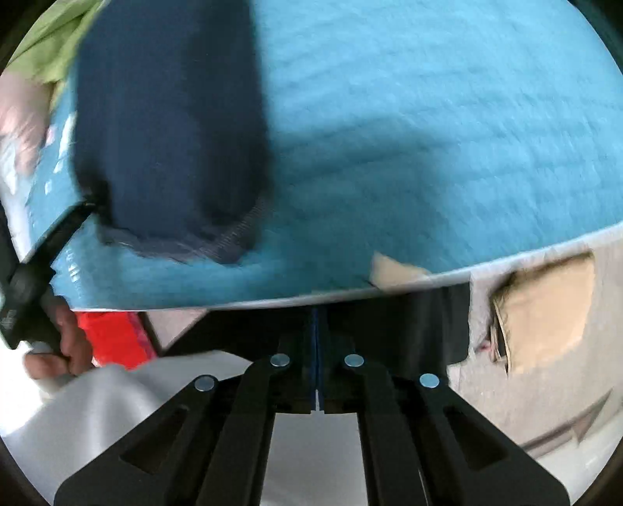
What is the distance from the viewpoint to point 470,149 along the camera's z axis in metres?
0.102

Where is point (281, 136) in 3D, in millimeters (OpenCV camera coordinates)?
(-17, -69, 131)

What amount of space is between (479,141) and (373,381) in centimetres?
13.2

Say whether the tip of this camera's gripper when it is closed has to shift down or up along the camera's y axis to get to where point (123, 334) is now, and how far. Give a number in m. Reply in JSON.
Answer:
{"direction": "down", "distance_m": 0.369}

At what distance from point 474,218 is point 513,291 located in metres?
0.595

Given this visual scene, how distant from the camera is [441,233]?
0.118 metres

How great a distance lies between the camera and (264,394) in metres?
0.063

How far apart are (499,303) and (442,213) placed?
617mm

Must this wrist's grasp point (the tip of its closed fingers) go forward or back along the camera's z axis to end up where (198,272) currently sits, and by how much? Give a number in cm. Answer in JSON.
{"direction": "forward", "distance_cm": 4.4}

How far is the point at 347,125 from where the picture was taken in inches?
4.65

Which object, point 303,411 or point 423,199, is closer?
point 303,411

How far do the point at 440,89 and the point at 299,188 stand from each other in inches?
4.12

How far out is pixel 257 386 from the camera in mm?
66

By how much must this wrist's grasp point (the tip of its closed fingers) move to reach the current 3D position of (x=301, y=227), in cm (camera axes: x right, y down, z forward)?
(-0.7, -5.1, 1.2)

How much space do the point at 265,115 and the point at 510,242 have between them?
0.168 meters

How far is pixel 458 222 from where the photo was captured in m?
0.114

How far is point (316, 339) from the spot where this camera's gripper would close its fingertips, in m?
0.032

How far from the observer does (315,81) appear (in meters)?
0.115

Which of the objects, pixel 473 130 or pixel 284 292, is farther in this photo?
pixel 284 292

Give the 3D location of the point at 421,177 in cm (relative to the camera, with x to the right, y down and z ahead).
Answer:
(5.9, -4.0, 11.5)

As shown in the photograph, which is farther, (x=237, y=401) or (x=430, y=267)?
(x=430, y=267)

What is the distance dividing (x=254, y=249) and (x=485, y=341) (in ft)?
2.616

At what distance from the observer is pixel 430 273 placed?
12.5cm

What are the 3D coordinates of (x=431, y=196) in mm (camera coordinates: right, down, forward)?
(65, -30, 116)

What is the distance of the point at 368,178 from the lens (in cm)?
12.4
